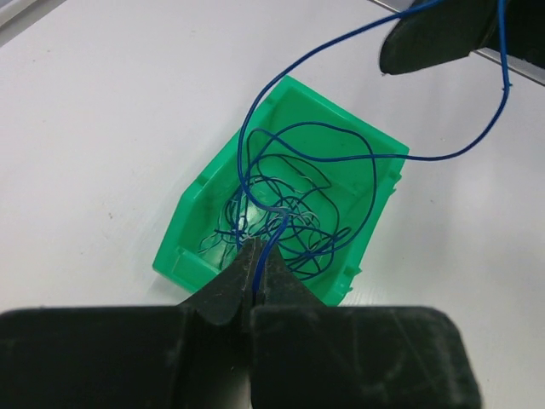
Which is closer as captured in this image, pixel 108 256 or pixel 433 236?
pixel 108 256

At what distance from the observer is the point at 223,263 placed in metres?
0.268

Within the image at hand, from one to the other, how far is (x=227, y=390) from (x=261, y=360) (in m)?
0.038

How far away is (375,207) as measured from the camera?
24.0 cm

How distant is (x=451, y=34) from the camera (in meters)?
0.135

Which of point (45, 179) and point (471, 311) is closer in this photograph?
point (45, 179)

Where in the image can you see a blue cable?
(372, 156)

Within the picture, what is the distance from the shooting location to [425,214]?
1.118 feet

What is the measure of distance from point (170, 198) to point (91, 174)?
0.233 feet

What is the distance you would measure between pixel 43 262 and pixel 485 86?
0.550 meters

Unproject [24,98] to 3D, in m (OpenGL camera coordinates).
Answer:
(-0.231, 0.102, -0.304)

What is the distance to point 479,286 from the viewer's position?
12.50 inches

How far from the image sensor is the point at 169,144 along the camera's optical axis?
315 mm

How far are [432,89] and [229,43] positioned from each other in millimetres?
263

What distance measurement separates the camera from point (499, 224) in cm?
35.5

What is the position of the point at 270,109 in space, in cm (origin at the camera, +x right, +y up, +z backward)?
(-0.4, 7.8, -25.9)

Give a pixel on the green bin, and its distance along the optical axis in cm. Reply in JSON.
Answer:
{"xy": [187, 230], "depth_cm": 22.9}

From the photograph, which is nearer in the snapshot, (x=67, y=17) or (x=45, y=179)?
(x=45, y=179)

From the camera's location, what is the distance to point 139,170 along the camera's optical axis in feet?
0.973
